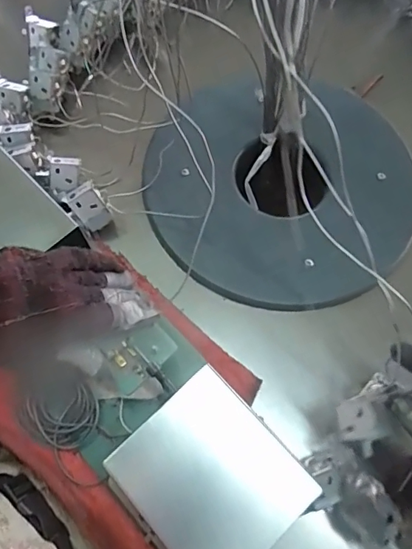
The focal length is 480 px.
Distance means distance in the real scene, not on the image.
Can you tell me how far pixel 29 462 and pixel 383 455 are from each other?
0.988 feet

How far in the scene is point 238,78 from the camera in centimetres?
58.8

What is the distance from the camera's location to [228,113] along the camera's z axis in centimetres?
57.6

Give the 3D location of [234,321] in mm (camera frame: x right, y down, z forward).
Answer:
(32, 52, 537)

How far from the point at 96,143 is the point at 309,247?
0.27 metres

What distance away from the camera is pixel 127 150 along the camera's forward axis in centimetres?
54.8

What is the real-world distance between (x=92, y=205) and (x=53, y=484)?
265 millimetres

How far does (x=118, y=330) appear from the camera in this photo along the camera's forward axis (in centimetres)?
39.4

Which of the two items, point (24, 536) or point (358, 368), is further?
point (358, 368)

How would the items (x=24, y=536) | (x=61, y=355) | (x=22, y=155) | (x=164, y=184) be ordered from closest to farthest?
(x=24, y=536)
(x=61, y=355)
(x=22, y=155)
(x=164, y=184)

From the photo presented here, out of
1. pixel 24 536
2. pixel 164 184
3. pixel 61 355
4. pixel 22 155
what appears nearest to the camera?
pixel 24 536

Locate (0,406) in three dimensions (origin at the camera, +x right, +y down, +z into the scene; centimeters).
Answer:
(-18.2, 11.6, 42.8)

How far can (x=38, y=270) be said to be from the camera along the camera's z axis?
1.210 ft

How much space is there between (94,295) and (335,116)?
0.38 metres

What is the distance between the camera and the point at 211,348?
0.48 m

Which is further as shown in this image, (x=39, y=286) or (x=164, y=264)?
(x=164, y=264)

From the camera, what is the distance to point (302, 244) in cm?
52.4

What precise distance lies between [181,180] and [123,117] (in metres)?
0.10

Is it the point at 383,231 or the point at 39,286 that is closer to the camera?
the point at 39,286

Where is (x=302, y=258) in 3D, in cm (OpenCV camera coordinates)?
(10.4, -1.8, 52.0)

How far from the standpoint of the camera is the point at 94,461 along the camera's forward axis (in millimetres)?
424

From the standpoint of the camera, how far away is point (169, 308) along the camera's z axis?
50.3 cm
